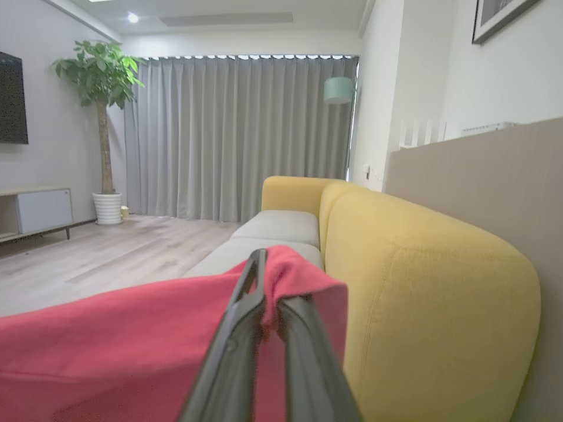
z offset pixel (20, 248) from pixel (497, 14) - 1.14 m.
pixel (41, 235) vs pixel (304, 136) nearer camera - Pixel (41, 235).
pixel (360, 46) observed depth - 3.58 m.
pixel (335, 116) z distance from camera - 3.70 m.
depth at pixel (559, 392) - 0.43 m.
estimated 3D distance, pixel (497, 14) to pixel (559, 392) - 1.35 m.
